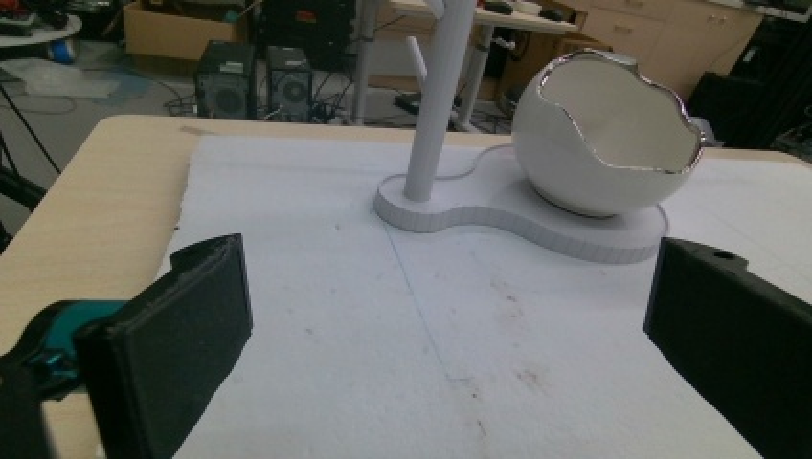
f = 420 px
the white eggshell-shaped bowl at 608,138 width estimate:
5.0 inches
